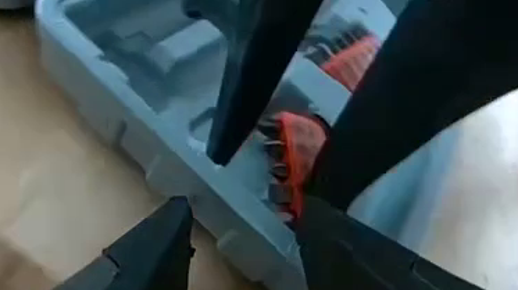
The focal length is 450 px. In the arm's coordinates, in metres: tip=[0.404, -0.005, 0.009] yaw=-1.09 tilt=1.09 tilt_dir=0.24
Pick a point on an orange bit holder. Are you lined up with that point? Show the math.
Orange bit holder: at (299, 151)
Where the gripper would land if lowered vertically: (229, 229)
Gap right in the picture ≈ 0.030 m
Gap up in the picture ≈ 0.038 m
Picture right, in the arm's axes = (cos(yaw), sin(yaw)) = (cos(-1.09), sin(-1.09)) = (0.462, -0.887)
Picture up, in the arm's axes = (-sin(yaw), cos(yaw)) = (0.887, 0.462)
Move = gap right * picture right + gap up * picture up = 0.030 * (0.462, -0.887) + 0.038 * (0.887, 0.462) = (0.048, -0.009) m
Goal = tip + move = (0.404, -0.005) + (0.048, -0.009) = (0.452, -0.014) m
Length of the move = sqrt(0.048^2 + (-0.009)^2) = 0.049 m
Lined up (within 0.02 m)? 0.049 >= 0.02, so no
